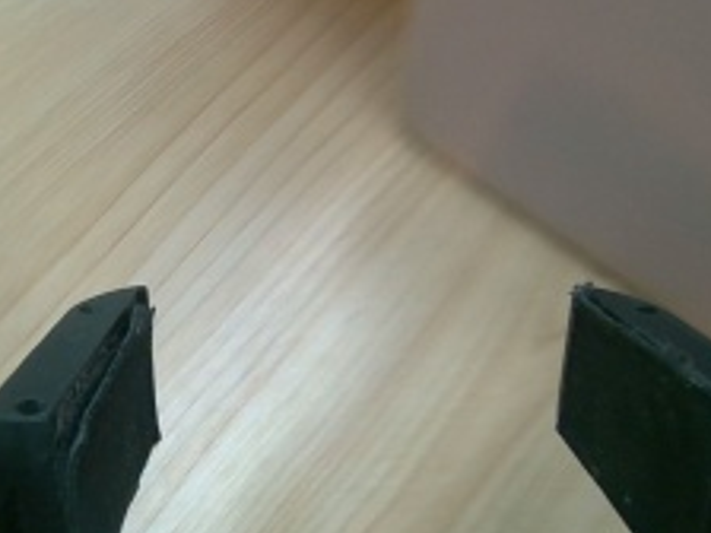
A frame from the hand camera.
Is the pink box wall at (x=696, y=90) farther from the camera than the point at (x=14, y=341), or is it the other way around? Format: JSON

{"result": "point at (x=14, y=341)"}

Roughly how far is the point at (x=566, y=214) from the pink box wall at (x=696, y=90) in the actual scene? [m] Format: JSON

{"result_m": 0.061}

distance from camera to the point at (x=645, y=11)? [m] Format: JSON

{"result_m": 0.141}

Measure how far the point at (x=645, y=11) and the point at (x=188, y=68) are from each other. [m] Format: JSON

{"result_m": 0.144}

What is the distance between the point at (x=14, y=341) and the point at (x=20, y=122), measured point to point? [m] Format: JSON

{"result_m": 0.074}

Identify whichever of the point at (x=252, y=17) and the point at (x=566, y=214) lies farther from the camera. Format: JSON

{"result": "point at (x=252, y=17)"}

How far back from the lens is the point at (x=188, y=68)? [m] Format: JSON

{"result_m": 0.230}

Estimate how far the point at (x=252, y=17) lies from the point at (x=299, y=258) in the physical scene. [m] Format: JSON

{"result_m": 0.091}

